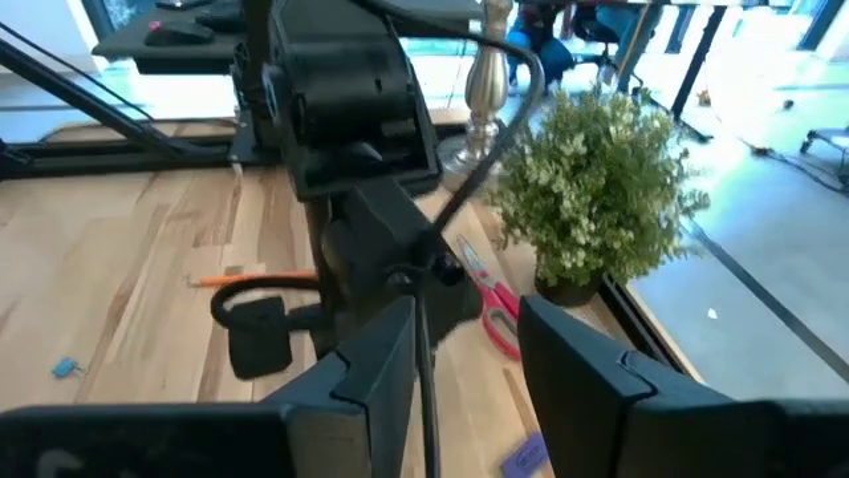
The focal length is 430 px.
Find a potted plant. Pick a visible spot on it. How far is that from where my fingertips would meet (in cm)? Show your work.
Where the fingertips would meet: pixel (473, 312), depth ~ 10.9 cm
Potted plant: pixel (593, 197), depth ~ 33.8 cm
Ahead = object depth - fingertip depth = 33.8 - 10.9 = 22.9 cm
Right of the fingertips ~ 11.7 cm
Down from the fingertips ~ -5.1 cm
Total distance = sqrt(ahead**2 + right**2 + down**2) = sqrt(22.9**2 + 11.7**2 + (-5.1)**2) = 26.2 cm
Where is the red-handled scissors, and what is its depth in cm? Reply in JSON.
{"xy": [499, 299], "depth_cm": 45.8}
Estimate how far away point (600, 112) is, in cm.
34.0
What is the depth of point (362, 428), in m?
0.055
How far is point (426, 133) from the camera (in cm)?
24.2
